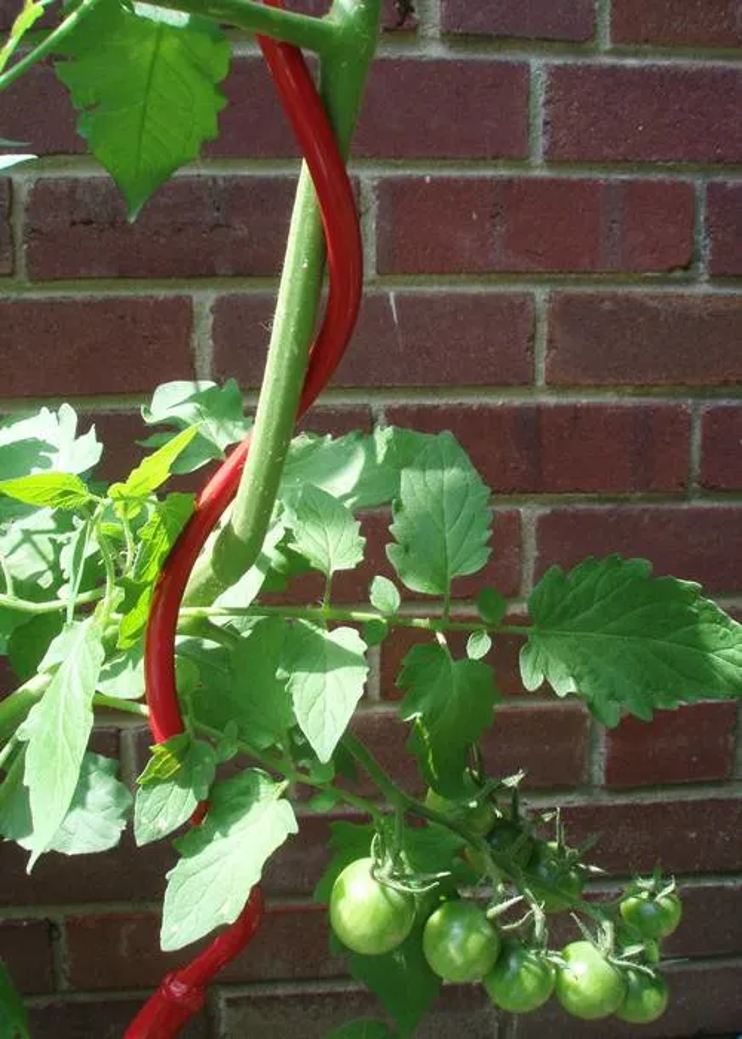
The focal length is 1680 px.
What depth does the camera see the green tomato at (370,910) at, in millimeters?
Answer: 729mm
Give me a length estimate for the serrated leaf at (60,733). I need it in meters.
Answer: 0.101m
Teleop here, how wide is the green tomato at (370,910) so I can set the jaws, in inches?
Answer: 1.6in
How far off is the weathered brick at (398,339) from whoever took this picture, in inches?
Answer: 45.0in
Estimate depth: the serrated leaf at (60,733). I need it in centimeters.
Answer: 65.7cm
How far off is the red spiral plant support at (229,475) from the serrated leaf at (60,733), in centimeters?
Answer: 13.1cm
